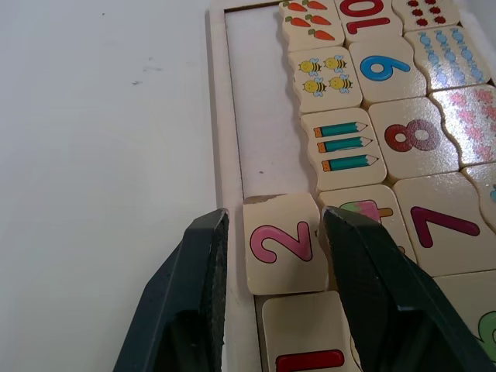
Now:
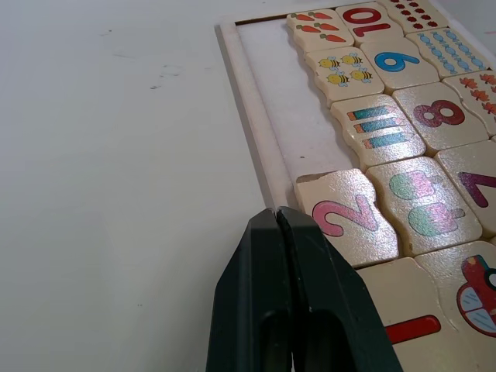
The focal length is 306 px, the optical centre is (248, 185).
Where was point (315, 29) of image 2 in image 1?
[304, 23]
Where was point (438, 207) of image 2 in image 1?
hidden
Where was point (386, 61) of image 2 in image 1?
[372, 67]
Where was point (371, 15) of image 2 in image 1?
[372, 5]
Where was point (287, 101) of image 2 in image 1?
[259, 108]
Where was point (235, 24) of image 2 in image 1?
[225, 12]
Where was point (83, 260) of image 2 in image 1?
[54, 253]
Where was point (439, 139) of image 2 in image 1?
[403, 167]
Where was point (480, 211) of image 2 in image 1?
[421, 251]
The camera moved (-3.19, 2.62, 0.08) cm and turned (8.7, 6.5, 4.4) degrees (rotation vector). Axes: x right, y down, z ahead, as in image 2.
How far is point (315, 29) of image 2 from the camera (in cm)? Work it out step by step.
In image 1: (304, 23)
Lens distortion: small
Without the rotation = (304, 23) rotated by (-8.7, -6.5, -4.4) degrees = (256, 78)
Shift in x = 256 − 315 = -59 px
Pixels from centre = 256 − 248 = 8 px
Depth = (focal length × move right − pixels from centre × move ahead) ÷ shift = (306 × (-3.19) − 8 × 0.08) ÷ (-59) = (-976.14 − 0.64) ÷ (-59) = -976.78 ÷ (-59) = 16.6 cm
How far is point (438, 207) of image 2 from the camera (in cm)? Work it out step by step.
In image 1: hidden, so can't triangulate
Estimated depth ≈ 10.9 cm
